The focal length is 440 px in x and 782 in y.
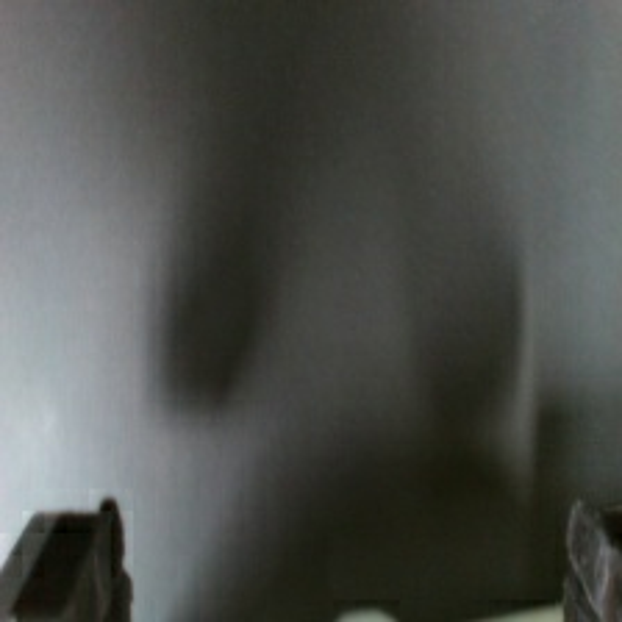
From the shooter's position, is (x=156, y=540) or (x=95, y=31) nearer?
(x=95, y=31)

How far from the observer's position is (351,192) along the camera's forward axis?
86 millimetres

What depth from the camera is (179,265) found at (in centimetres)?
8.8

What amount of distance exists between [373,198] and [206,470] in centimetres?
5.0

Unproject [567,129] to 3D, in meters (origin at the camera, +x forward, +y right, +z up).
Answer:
(0.085, 0.049, 0.019)

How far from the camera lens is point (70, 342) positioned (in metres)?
0.091

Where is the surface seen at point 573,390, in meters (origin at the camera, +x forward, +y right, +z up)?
(0.097, 0.057, -0.010)

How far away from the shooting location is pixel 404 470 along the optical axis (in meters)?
0.100

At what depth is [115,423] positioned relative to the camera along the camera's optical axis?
3.73 inches

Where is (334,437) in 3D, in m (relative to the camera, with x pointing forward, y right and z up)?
(0.097, 0.004, -0.016)

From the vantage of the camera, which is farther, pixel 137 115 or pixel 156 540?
pixel 156 540

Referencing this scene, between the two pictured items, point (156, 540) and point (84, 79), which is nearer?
point (84, 79)

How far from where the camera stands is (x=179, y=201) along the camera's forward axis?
0.279ft

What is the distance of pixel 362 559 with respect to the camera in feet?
0.344

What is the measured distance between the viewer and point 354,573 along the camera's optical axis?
0.106 metres

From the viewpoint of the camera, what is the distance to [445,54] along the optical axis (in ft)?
0.266

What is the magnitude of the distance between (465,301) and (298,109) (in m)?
0.041

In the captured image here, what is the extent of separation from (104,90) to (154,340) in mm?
29

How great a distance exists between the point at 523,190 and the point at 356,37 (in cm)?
3.7

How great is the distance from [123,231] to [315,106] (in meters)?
0.040

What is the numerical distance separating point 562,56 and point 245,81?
5.9 cm
